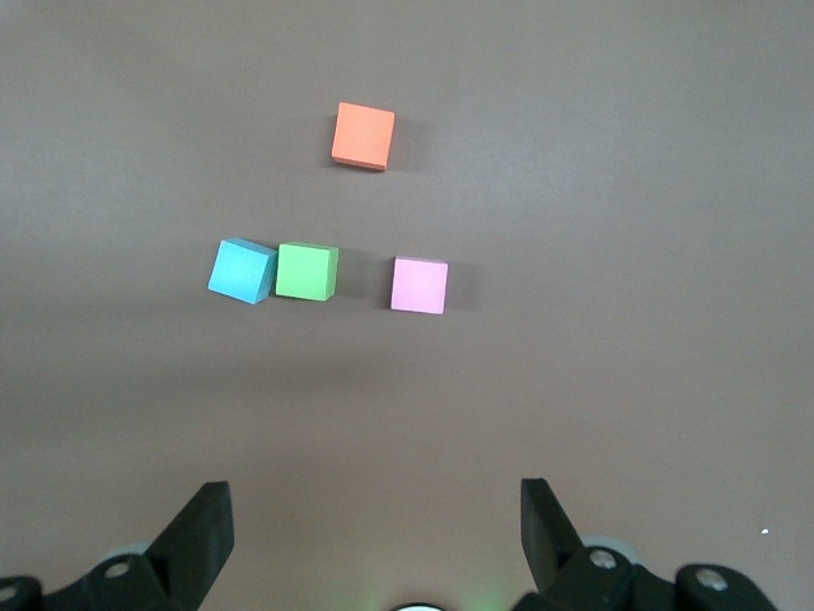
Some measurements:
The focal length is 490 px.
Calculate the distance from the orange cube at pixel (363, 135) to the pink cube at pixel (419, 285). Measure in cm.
around 18.1 cm
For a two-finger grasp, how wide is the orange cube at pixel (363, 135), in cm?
around 6.1 cm
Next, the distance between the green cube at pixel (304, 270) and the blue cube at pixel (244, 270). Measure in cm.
around 7.1 cm
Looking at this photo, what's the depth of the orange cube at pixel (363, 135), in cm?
around 55.2 cm
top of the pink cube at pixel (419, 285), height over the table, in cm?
around 5.9 cm
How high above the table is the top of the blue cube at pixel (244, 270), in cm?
around 6.1 cm
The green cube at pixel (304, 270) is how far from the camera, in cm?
around 57.5 cm
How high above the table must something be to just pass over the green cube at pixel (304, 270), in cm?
around 6.2 cm
